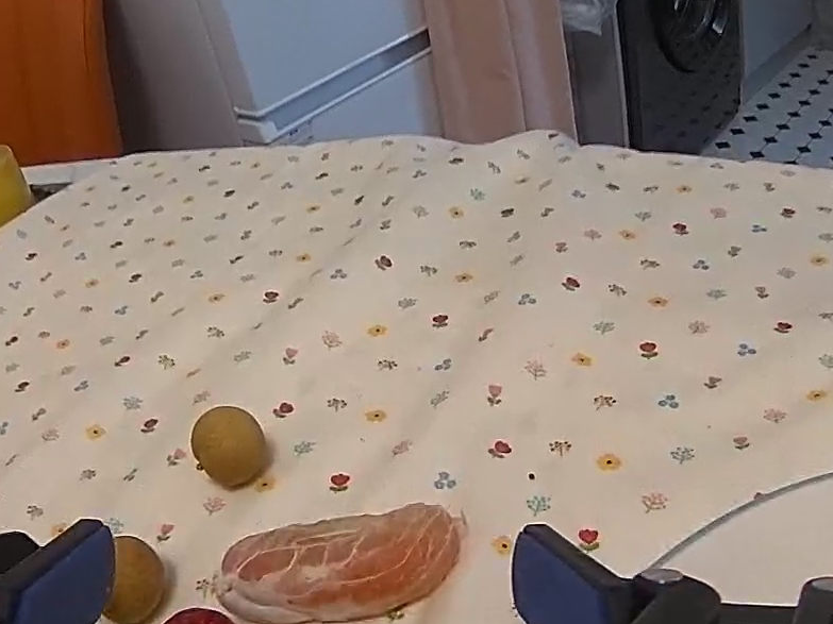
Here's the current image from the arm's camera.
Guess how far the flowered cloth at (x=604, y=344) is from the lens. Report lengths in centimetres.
roughly 27.9 cm

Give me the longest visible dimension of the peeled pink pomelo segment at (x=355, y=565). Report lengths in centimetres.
roughly 7.1 cm

